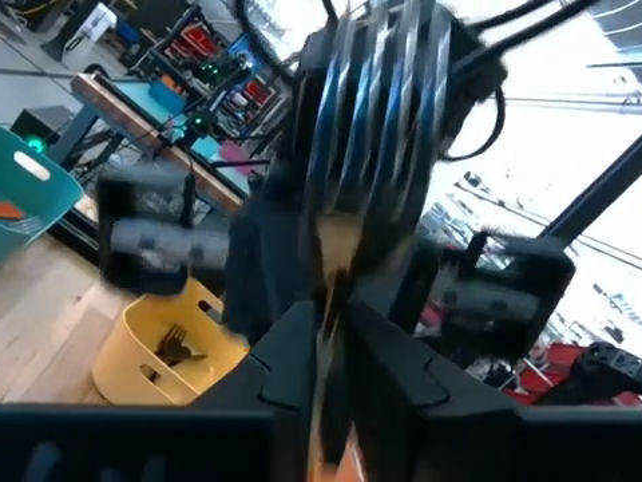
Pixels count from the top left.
In camera coordinates, point (587, 94) has a depth of 326.3 cm.
Measured from the camera, the farther of point (512, 339) and point (30, 75) is point (30, 75).
Judging by eye, point (68, 28) is 433.1 cm from the camera.
Of point (248, 324) and point (351, 89), the one nearer the lens is point (351, 89).
